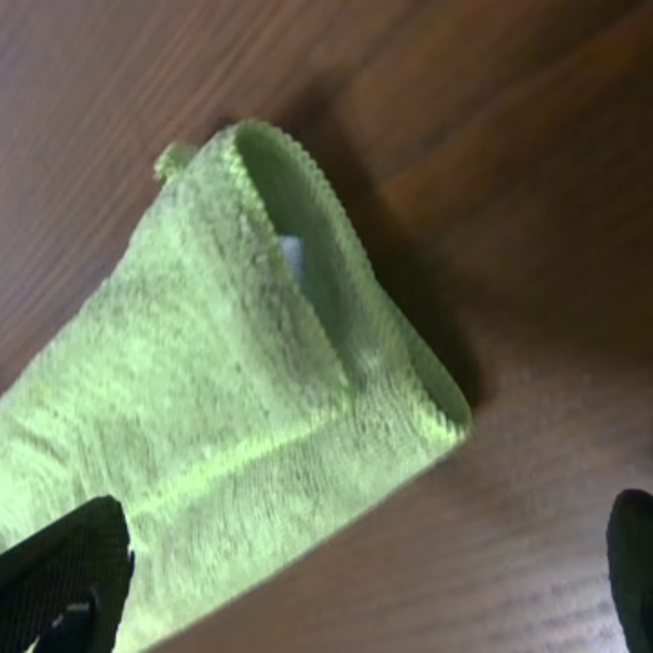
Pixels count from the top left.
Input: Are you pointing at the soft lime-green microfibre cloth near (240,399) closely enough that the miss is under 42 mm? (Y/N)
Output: Y
